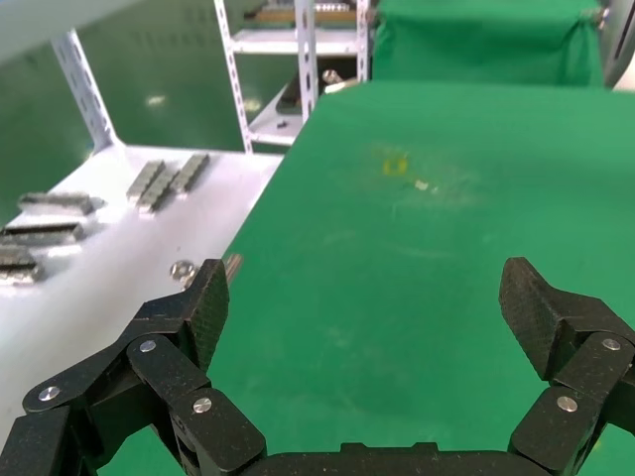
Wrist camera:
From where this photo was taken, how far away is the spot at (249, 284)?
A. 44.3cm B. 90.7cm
A
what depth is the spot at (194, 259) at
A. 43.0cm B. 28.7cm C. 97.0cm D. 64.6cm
D
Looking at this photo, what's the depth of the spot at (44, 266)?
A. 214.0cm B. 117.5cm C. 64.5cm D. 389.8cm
C
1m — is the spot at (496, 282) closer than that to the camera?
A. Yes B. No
A
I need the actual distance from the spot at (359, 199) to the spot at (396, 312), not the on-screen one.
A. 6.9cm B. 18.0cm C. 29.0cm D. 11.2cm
B
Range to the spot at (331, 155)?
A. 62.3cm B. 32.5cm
A
